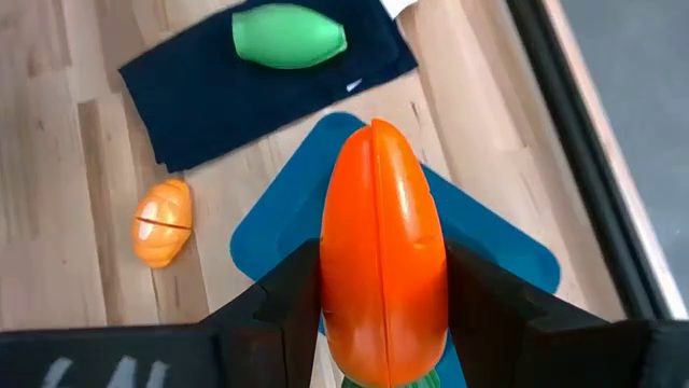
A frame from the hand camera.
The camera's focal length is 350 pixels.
- How far off is the carrot located at (x=382, y=250) from whoever took this picture, in millimetres?
- 81 mm
- Find the depth of the surface at (x=481, y=253). (in millimetres)
- 286 mm
- Tell me the depth offset from the surface at (x=482, y=369) to the surface at (x=519, y=59). (in millimetres)
- 227 mm
- How much distance separates the camera from the surface at (x=376, y=309), in millimetres?
- 83 mm
- which of the surface at (x=29, y=177) and the surface at (x=500, y=348) does the camera see from farther away
- the surface at (x=29, y=177)
- Say the depth of the surface at (x=24, y=107). (in millimetres)
- 326 mm
